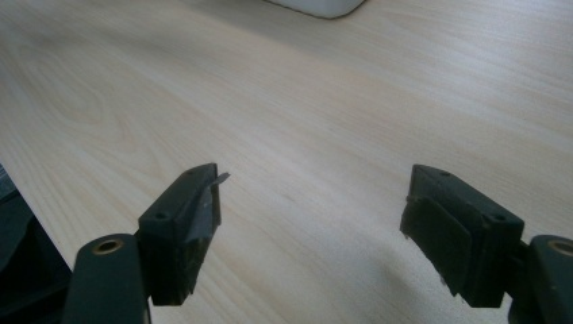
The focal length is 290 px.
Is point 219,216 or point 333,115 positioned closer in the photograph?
point 219,216

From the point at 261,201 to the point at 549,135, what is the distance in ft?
0.487

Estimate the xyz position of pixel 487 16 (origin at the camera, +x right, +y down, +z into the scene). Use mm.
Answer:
(138, -99, 199)

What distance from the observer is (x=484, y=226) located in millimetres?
65

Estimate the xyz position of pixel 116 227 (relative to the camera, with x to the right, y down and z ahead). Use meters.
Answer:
(-0.091, 0.035, 0.157)

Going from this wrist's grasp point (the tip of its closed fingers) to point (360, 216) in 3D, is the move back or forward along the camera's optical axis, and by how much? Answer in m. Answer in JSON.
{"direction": "forward", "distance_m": 0.027}

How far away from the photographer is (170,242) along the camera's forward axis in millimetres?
66

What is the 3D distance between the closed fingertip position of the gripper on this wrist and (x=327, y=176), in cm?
4.3

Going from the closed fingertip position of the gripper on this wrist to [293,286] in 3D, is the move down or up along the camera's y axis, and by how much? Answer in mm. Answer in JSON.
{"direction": "down", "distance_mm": 48}

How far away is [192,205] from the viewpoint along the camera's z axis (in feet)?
0.247

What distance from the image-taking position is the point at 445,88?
0.172 m

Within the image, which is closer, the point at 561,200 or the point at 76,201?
the point at 561,200

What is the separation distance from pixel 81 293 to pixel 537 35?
0.255 meters

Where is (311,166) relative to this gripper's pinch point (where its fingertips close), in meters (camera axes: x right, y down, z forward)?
(0.005, -0.004, 0.046)

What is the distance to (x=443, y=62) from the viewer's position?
18.3cm

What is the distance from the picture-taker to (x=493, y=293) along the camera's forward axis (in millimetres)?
69

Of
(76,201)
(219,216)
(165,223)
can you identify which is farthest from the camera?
(76,201)

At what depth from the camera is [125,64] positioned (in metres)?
0.237

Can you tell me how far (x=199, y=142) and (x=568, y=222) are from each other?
0.185 metres

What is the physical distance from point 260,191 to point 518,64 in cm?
16.9

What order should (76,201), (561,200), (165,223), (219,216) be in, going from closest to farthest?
(165,223)
(219,216)
(561,200)
(76,201)

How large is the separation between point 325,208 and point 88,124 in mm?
176

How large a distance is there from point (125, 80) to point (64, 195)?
0.097 metres

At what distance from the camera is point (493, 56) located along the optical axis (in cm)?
17.9

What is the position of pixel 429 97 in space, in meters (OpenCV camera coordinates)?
(0.083, -0.037, 0.171)

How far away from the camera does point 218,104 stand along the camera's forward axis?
0.195m
